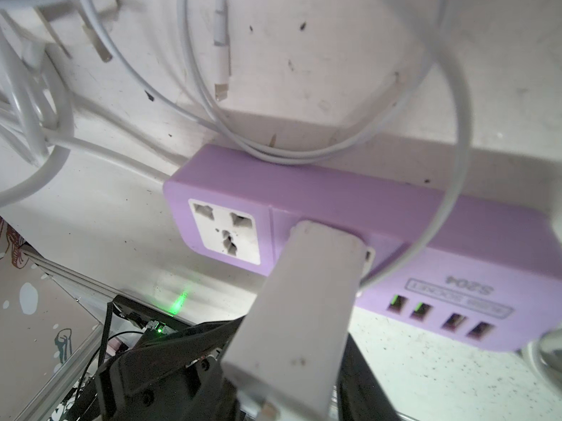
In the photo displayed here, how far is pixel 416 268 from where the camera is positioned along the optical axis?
0.077m

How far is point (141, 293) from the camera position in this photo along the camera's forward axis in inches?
12.02

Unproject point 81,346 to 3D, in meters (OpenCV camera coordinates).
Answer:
(-0.504, 0.320, 0.632)

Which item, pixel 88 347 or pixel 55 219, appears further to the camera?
pixel 88 347

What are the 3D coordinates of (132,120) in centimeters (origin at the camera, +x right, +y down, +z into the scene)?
(-6.9, -3.9, 11.4)

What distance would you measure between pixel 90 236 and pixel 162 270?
0.077 meters

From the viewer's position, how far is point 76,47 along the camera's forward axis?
0.097 m

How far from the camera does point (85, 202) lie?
192mm

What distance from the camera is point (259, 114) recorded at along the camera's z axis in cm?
8.8

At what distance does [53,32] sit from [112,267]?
24.0cm

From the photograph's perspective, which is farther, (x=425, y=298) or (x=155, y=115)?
(x=155, y=115)

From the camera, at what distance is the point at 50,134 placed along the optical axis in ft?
0.401

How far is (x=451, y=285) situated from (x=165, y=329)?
0.378m

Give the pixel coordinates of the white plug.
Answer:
(304,292)

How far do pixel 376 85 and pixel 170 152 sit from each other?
97 millimetres

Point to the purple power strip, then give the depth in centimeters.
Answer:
(356, 202), 8.2 centimeters

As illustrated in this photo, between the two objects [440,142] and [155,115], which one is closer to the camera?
[440,142]

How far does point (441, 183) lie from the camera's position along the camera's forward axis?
0.082m

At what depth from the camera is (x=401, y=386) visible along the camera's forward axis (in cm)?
21.6
